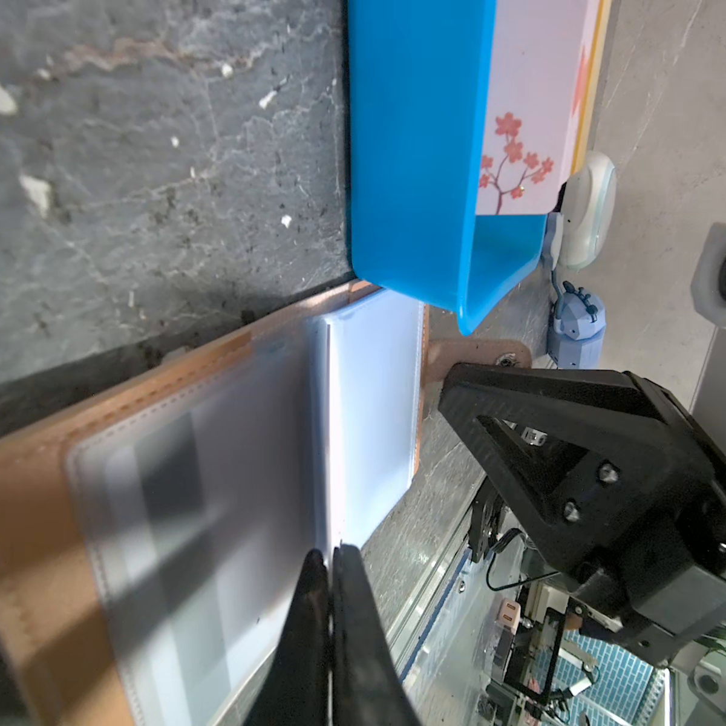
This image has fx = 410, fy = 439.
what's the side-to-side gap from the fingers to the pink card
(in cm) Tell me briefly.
About 5.0 cm right.
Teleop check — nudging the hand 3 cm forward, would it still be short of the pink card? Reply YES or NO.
YES
